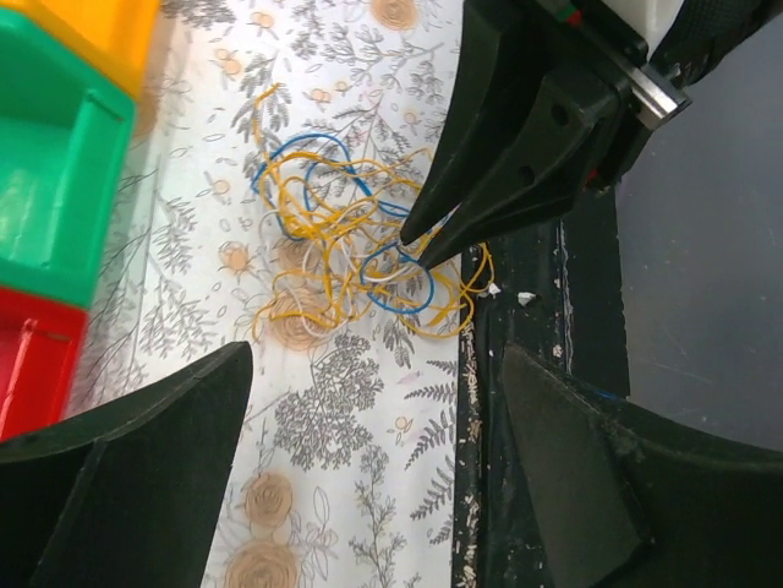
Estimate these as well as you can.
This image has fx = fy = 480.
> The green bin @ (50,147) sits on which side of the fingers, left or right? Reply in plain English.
Confirmed: left.
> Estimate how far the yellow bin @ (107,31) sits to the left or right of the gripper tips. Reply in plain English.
Looks like 147 mm left.
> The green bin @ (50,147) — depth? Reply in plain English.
Looks like 275 mm.
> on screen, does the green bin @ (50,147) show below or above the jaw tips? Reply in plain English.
In the image, the green bin @ (50,147) is above the jaw tips.
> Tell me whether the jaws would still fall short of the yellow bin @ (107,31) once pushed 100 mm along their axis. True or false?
true
